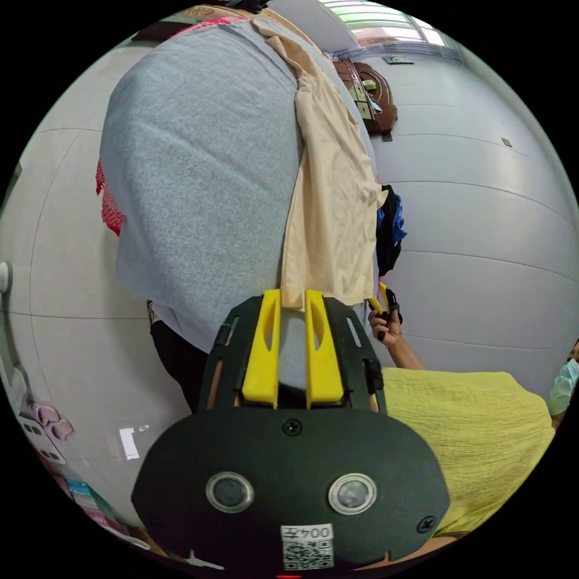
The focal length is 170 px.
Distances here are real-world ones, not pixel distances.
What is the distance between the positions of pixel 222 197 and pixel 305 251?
0.14 metres

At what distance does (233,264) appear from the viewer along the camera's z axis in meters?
0.16

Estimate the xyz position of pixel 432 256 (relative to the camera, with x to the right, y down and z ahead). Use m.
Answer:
(1.095, -0.308, 1.054)

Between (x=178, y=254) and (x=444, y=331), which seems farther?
(x=444, y=331)

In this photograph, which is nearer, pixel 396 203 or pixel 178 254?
pixel 178 254

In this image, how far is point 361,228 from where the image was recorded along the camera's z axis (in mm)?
557

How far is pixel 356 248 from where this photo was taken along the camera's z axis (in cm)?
49.8

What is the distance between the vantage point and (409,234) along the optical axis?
3.778ft

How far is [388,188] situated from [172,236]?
3.803 feet

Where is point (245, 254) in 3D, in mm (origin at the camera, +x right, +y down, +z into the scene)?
(-50, -43, 169)

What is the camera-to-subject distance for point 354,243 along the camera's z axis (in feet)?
1.60

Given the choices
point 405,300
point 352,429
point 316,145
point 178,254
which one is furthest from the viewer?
point 405,300

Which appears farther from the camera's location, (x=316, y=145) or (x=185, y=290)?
(x=316, y=145)

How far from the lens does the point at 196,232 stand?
0.12 m

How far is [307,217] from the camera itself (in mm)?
246

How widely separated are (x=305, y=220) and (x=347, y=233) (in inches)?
9.00

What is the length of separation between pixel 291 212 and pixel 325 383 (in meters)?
0.22

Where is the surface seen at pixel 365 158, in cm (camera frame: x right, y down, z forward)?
(35.0, -66.3, 62.0)

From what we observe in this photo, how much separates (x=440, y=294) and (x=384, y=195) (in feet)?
2.81

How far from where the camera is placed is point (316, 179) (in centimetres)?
22.9

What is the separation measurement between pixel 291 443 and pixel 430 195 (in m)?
1.76

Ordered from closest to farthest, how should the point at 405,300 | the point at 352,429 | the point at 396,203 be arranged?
the point at 352,429 < the point at 396,203 < the point at 405,300

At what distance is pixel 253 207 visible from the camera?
16.9 centimetres
